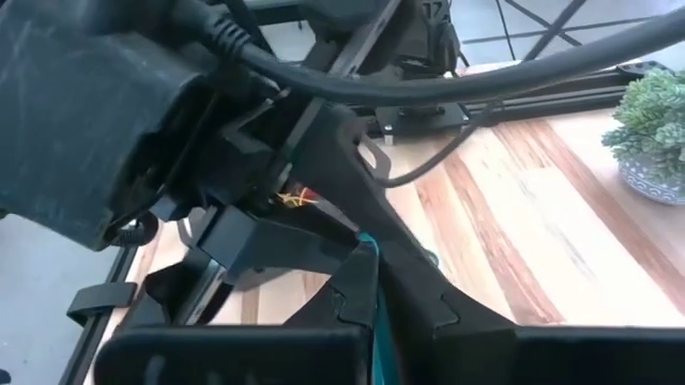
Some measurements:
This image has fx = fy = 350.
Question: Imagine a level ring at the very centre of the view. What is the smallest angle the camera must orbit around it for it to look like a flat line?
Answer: 44 degrees

